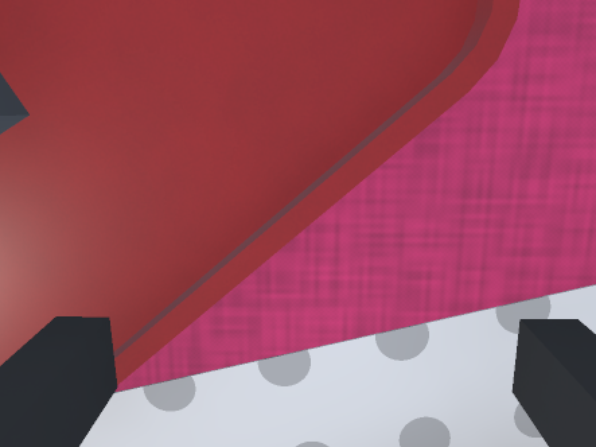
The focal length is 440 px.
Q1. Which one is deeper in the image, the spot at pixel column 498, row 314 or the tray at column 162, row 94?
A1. The spot at pixel column 498, row 314.

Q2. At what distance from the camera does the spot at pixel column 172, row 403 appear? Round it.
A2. 14 cm.

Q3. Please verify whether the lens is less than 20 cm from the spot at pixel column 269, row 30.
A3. Yep.

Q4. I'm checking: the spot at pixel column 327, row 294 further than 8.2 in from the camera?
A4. Nope.

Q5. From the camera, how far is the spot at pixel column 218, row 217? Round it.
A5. 12 cm.

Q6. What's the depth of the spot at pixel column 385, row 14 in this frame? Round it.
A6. 11 cm.

